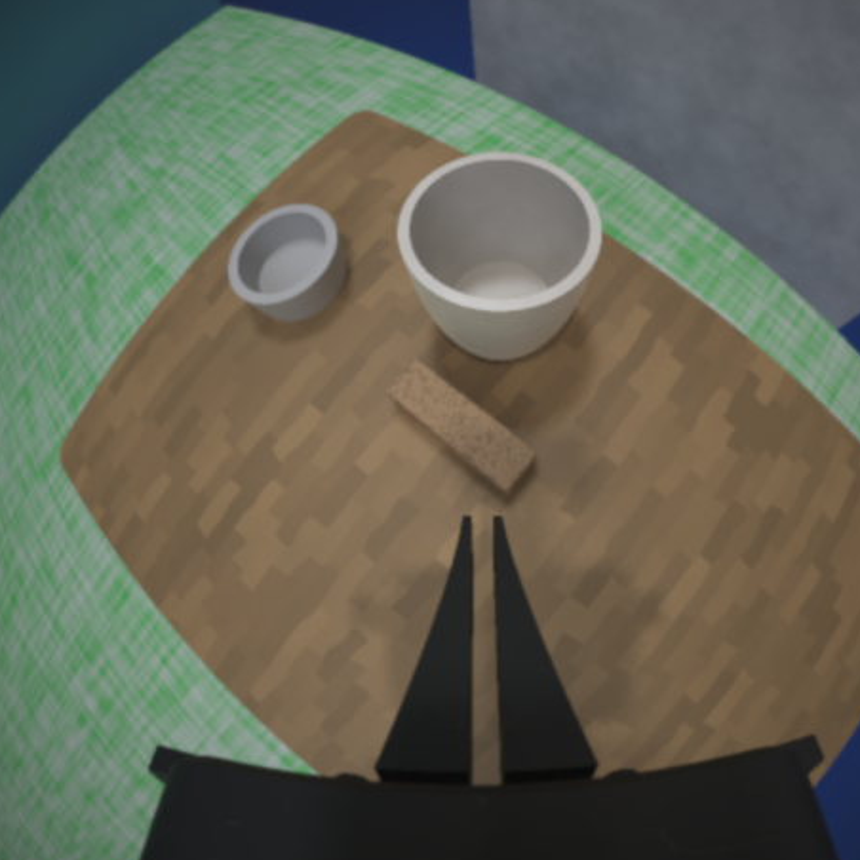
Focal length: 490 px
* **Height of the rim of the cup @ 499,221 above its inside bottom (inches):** 2.2
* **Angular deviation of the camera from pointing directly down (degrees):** 15
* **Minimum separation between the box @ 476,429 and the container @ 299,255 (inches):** 2.1
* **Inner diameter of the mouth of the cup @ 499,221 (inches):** 2.2
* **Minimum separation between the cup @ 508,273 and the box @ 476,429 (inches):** 0.5
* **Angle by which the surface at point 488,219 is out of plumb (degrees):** 8
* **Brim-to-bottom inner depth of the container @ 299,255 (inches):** 0.7
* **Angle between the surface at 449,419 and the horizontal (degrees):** 0
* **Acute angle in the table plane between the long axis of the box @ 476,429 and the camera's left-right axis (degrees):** 41
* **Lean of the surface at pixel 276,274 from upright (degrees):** 90
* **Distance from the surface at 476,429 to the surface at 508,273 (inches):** 2.9
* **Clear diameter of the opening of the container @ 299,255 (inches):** 1.7
